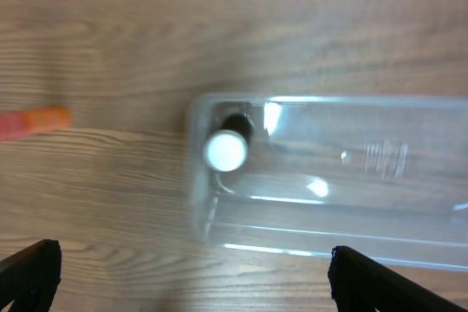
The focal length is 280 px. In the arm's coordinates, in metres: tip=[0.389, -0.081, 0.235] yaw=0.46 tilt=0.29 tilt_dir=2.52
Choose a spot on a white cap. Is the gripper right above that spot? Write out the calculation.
White cap: pixel (224, 152)
Spot straight below the gripper: (215, 168)
Gap right in the picture ≈ 0.007 m
Gap up in the picture ≈ 0.013 m
Picture right, in the arm's axes = (cos(yaw), sin(yaw)) = (cos(0.46), sin(0.46)) = (0.896, 0.444)
Picture up, in the arm's axes = (-sin(yaw), cos(yaw)) = (-0.444, 0.896)
Move = gap right × picture right + gap up × picture up = 0.007 × (0.896, 0.444) + 0.013 × (-0.444, 0.896) = (0.001, 0.015) m
Target = tip + move = (0.389, -0.081) + (0.001, 0.015) = (0.390, -0.066) m
Length of the move = √(0.001² + 0.015²) = 0.015 m
Lined up (within 0.02 m)? 0.015 < 0.02, so yes
